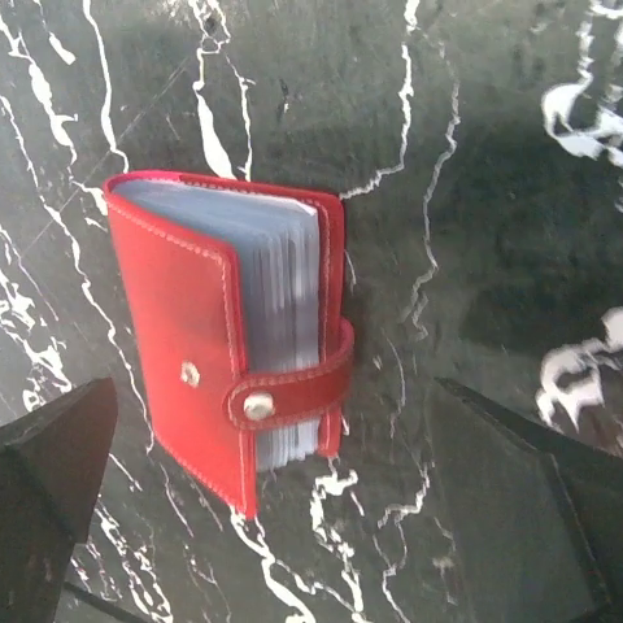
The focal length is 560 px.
Input: Does the small red folding card holder seen at (213,401) have to shift right or left so it's in the horizontal middle of the photo?
Output: right
Input: Is the small red folding card holder seen at (213,401) too wide to fit between gripper fingers that open to 0.2 meters?
Output: nope
